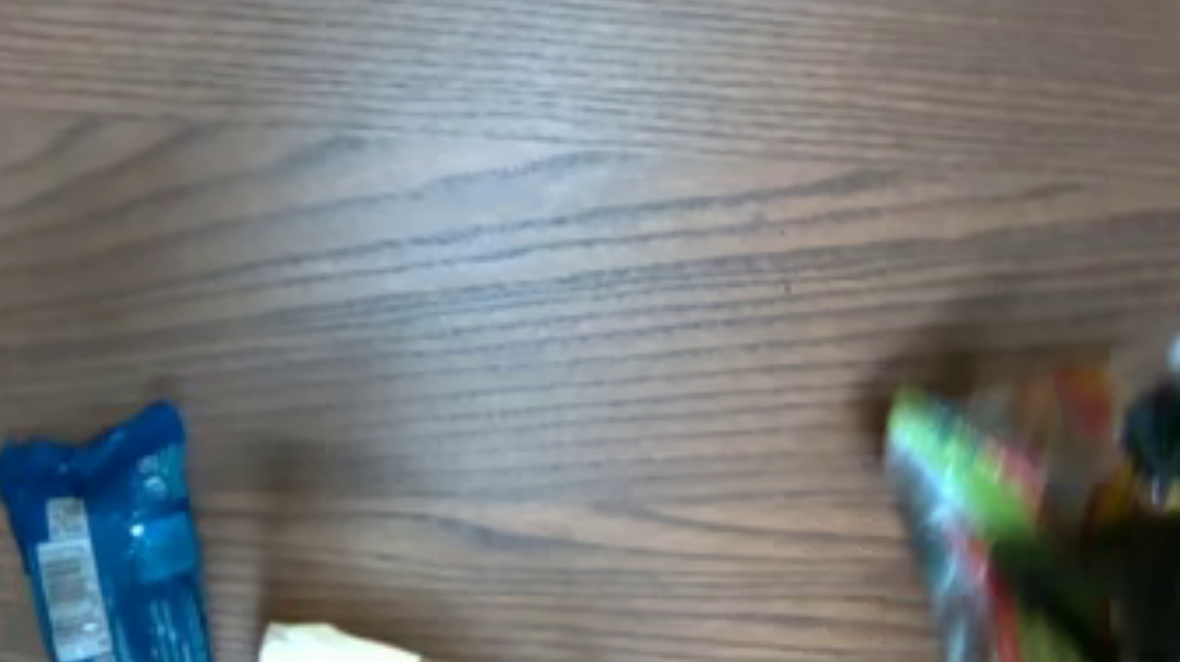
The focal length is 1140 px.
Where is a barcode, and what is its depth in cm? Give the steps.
Position in the image: (68, 555)
Edges: (57, 499), (84, 661)
Span in the image = √((84 − 57)² + (661 − 499)²) = 164 px
Real span ≈ 5.0 cm
Depth = focal length × real span ÷ span in the image = 1140 × 5.0 ÷ 164 = 34.8 cm
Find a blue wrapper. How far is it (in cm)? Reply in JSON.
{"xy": [99, 492], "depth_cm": 34.7}
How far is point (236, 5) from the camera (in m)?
0.366
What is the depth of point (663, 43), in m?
0.384
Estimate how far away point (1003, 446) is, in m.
0.393
